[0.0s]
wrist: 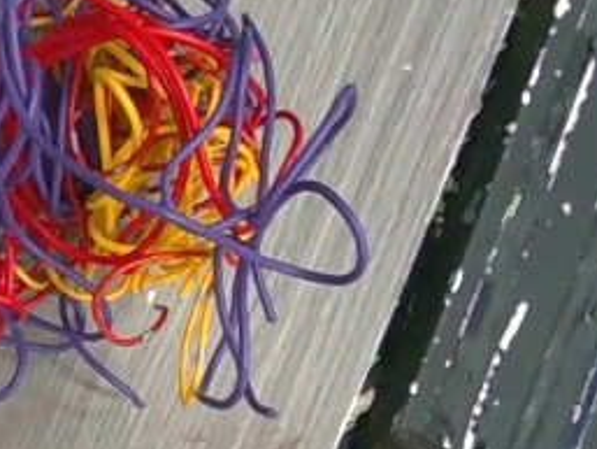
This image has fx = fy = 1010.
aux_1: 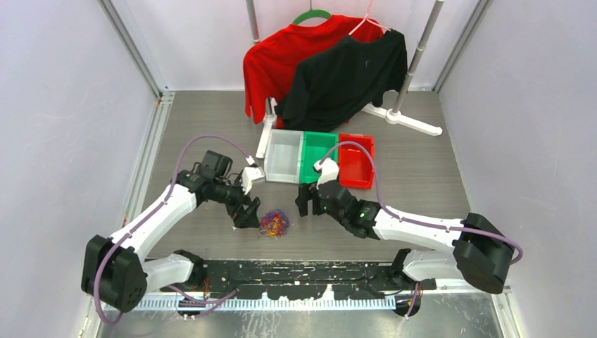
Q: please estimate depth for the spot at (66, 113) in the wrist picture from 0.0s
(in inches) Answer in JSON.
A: {"estimate_in": 7.8}
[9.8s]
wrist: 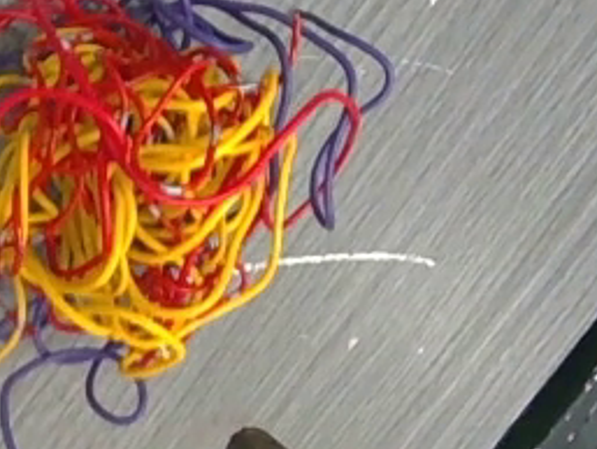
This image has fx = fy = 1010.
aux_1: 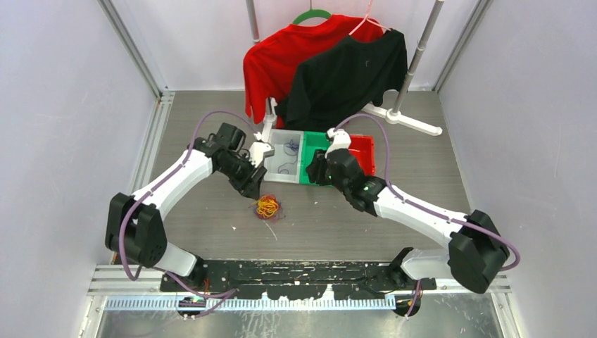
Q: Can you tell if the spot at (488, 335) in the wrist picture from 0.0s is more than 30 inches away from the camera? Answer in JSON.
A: {"estimate": false}
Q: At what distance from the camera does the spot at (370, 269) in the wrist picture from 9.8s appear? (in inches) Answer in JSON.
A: {"estimate_in": 11.1}
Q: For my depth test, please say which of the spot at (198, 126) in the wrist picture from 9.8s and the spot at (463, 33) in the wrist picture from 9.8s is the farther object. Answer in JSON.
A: {"estimate": "spot at (463, 33) in the wrist picture from 9.8s"}
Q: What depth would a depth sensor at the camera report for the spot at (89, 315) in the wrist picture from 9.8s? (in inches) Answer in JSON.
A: {"estimate_in": 7.6}
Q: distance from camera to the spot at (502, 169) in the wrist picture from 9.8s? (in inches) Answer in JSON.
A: {"estimate_in": 11.5}
